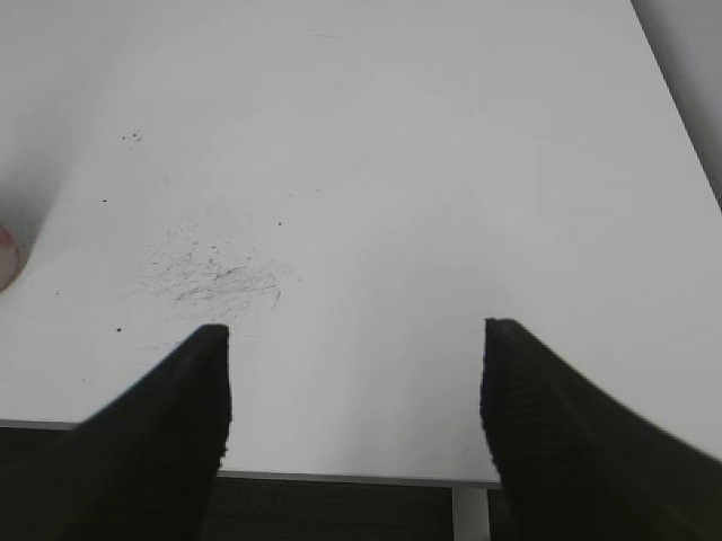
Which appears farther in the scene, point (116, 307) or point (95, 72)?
point (95, 72)

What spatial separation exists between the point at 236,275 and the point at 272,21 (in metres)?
0.318

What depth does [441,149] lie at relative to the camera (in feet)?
1.565

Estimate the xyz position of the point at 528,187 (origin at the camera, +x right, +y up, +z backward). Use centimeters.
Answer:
(13.4, 5.1, -45.0)

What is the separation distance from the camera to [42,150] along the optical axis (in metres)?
0.483

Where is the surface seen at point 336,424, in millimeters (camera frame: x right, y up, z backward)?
(-17, -108, -342)

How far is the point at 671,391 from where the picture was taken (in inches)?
13.84

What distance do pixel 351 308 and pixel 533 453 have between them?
0.298 metres

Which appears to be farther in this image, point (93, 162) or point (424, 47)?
point (424, 47)

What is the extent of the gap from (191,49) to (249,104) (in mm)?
108

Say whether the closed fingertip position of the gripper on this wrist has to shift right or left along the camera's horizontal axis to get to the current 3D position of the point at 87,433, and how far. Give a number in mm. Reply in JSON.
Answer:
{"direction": "left", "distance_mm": 37}

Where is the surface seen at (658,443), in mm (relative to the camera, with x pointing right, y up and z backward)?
(39, -26, -75)

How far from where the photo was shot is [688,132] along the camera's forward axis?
51.9 cm

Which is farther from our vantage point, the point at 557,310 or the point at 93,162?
the point at 93,162

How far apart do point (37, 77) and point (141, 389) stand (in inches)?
22.19

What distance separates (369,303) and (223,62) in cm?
31.1

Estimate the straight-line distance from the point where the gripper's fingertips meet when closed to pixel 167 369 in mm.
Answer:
42

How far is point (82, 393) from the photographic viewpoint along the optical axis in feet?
1.165

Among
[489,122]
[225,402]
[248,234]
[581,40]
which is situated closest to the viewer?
[225,402]

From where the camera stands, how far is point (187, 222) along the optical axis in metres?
0.436

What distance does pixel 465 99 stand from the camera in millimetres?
513

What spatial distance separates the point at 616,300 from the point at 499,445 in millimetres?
316

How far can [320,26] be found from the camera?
584mm

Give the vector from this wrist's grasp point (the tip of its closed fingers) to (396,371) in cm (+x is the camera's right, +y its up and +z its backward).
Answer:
(2.3, -5.4, -24.0)

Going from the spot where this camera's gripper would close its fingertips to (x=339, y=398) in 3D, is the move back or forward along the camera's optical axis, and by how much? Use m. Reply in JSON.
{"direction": "forward", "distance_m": 0.230}

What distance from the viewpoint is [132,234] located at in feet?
1.409

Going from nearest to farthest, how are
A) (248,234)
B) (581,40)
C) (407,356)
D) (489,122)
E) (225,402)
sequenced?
(225,402), (407,356), (248,234), (489,122), (581,40)
